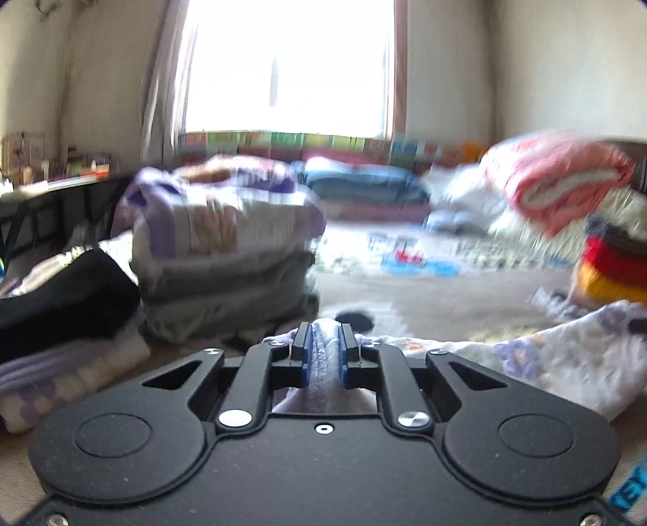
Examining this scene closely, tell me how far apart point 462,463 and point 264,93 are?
1.875 metres

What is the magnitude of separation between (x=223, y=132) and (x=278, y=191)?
1.334 m

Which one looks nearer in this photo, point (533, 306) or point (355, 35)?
point (533, 306)

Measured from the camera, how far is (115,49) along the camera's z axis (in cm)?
116.2

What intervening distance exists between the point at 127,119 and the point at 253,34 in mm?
906

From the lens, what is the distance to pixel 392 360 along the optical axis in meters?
0.091

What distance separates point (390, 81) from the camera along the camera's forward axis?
5.286 ft

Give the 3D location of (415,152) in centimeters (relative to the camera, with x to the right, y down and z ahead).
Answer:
(54.4, -65.2, 168.3)

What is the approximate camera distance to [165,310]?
0.326 meters

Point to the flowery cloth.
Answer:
[557,359]

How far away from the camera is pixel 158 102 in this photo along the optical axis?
1.276 metres

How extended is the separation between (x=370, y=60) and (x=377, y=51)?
3.60 inches

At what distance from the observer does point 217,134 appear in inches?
57.67

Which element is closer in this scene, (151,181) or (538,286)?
(151,181)

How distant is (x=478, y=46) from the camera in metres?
1.547

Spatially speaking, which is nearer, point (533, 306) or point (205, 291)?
point (205, 291)

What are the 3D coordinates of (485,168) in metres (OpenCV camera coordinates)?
(0.742, -0.421, 1.202)

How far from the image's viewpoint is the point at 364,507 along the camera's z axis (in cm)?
3.7

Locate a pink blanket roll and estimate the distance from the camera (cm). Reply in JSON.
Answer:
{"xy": [562, 182], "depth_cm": 78.9}
